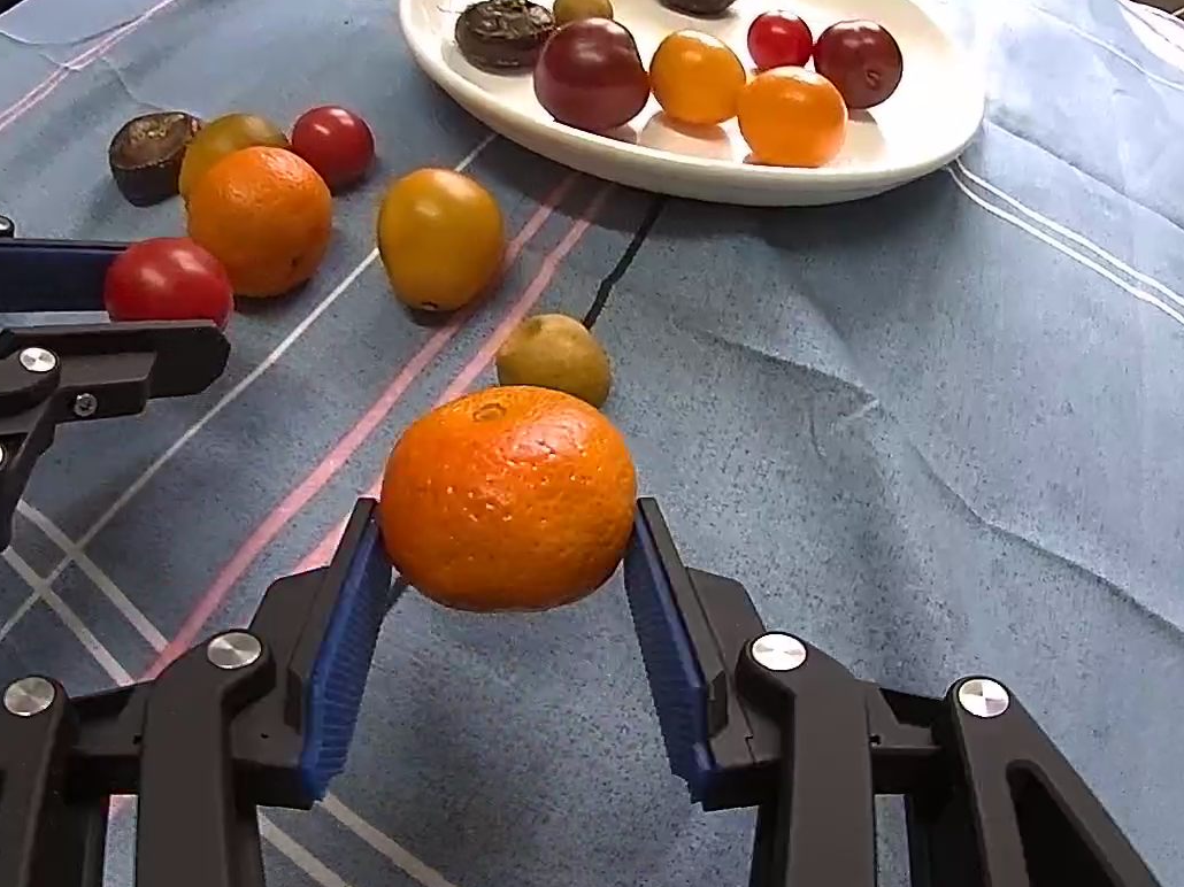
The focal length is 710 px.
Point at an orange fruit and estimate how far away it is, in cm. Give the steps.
Pixel: (514, 487)
Edge pixels: (381, 498), (635, 498)
Apparent size = 635 − 381 = 254 px
Actual size ≈ 3.9 cm
Depth = focal length × actual size / apparent size = 710 × 3.9 / 254 = 10.9 cm
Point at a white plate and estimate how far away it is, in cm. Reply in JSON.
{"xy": [929, 118], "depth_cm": 24.7}
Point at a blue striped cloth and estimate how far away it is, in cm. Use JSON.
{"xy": [1037, 419], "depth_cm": 17.4}
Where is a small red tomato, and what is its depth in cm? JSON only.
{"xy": [169, 275], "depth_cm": 14.6}
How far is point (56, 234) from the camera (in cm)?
23.5
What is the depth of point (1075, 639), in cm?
12.9
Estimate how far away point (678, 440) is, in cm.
17.7
